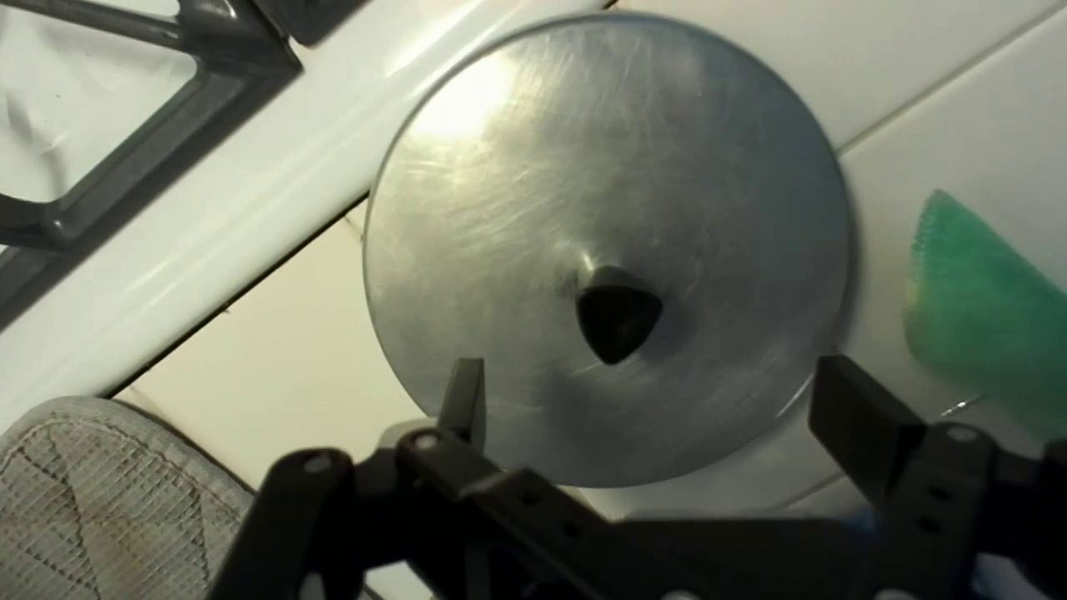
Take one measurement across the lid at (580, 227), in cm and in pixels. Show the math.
Actual size ≈ 15.4 cm
Edge pixels: (416, 111), (803, 386)
Size in pixels = √((803 - 416)² + (386 - 111)²) = 475 px
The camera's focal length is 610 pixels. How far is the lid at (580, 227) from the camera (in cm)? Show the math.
Depth = focal length × actual size / size in pixels = 610 × 15.4 / 475 = 19.8 cm
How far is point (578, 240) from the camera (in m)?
0.191
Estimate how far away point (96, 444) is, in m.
0.235
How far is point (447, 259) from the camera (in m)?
0.196
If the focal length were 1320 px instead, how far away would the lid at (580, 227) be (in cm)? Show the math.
Depth = focal length × actual size / size in pixels = 1320 × 15.4 / 475 = 42.8 cm
